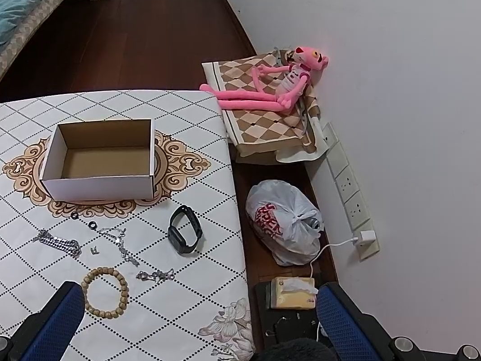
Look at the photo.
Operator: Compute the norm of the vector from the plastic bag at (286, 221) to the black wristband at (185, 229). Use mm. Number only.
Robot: 416
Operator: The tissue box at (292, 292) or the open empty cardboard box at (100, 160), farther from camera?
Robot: tissue box
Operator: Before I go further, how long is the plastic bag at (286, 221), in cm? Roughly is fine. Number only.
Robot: 32
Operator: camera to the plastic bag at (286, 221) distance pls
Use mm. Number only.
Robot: 759
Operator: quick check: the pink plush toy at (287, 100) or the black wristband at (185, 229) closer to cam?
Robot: black wristband
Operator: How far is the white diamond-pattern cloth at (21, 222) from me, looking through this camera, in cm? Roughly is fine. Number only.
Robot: 41
